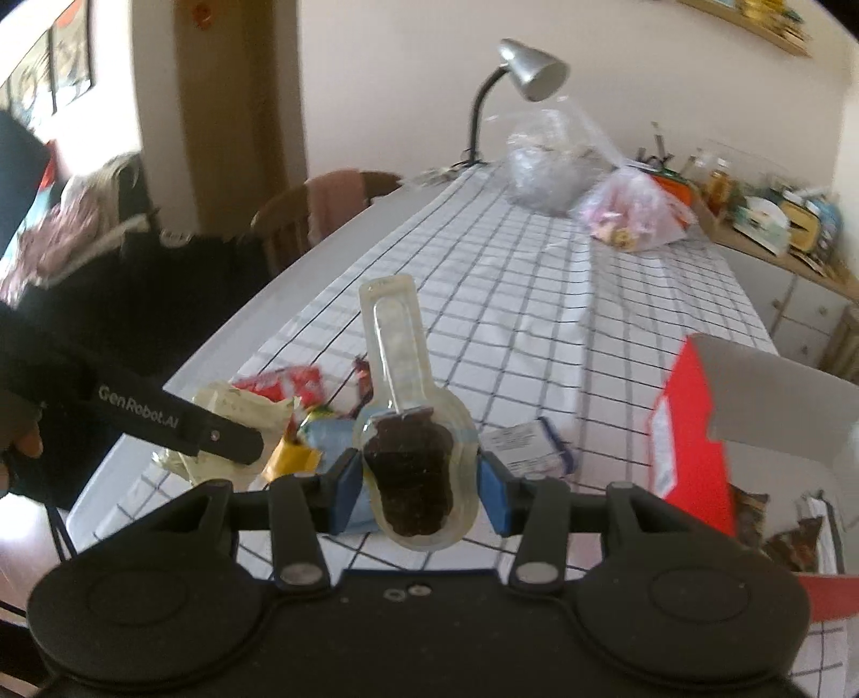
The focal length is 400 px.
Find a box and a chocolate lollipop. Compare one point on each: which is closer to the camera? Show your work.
Box: pixel (752, 430), depth ≈ 30.2 cm
Chocolate lollipop: pixel (411, 467), depth ≈ 13.7 cm
Compare the depths: 13.7 < 30.2
Closer to the camera: chocolate lollipop
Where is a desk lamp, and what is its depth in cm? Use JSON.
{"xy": [529, 67], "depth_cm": 68.3}
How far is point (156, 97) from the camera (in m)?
1.348
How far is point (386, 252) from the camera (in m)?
0.628
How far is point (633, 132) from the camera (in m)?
0.905
